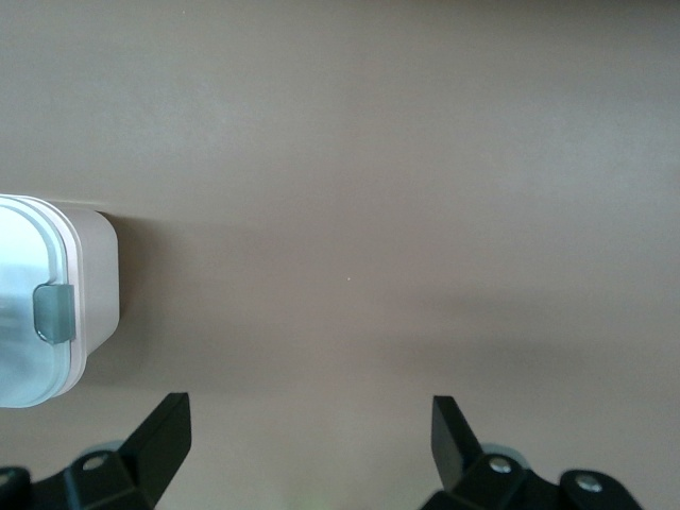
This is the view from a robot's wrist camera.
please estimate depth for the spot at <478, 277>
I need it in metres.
0.601 metres
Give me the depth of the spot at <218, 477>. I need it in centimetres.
64.6 centimetres
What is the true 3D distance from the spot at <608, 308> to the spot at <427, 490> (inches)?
15.7 inches
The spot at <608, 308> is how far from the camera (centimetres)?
61.2 centimetres
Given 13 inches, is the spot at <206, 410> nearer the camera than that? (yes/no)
no
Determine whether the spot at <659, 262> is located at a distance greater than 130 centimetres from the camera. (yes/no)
no
